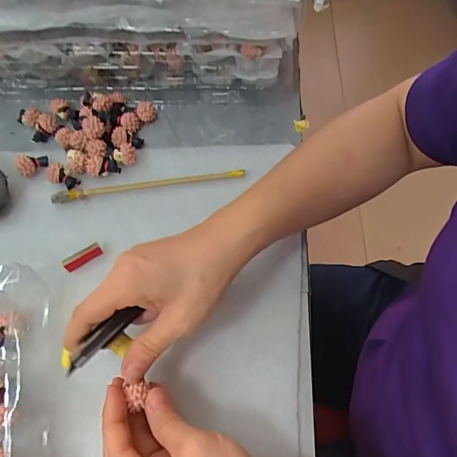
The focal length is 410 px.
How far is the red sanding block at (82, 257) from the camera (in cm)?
35.9
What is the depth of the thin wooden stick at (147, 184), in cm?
39.4
